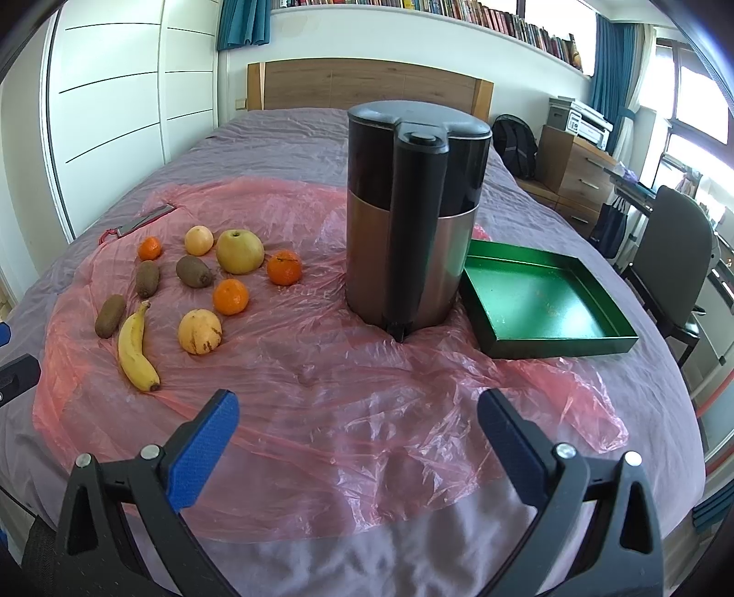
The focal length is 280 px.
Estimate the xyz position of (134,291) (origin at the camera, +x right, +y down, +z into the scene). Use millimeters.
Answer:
(-338, -26, 329)

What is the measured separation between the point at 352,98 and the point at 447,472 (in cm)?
183.8

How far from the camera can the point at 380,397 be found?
24.2 cm

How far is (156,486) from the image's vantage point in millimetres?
48

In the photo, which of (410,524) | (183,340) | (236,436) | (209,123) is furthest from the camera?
(209,123)

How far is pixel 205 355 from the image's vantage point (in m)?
0.269

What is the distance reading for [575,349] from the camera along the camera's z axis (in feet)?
0.871

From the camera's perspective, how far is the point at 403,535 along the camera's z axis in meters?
0.158

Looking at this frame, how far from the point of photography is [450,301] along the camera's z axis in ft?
1.030

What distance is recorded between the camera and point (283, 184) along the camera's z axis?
551 millimetres

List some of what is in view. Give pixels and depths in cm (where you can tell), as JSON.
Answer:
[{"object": "green tray", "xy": [546, 301], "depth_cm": 36.6}, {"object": "office chair", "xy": [679, 257]}, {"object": "banana", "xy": [134, 347], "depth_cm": 24.3}, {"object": "kettle", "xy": [413, 216], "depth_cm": 15.8}]

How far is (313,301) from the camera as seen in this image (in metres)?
0.343

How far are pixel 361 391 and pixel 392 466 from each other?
0.242ft

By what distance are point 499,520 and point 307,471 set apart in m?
0.160

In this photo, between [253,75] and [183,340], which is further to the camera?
[253,75]

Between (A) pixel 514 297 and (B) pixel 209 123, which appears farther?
(B) pixel 209 123

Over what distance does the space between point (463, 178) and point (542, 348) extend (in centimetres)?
19.9

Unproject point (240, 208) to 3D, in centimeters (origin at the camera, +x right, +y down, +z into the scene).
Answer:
(-22.4, -19.0, 48.2)
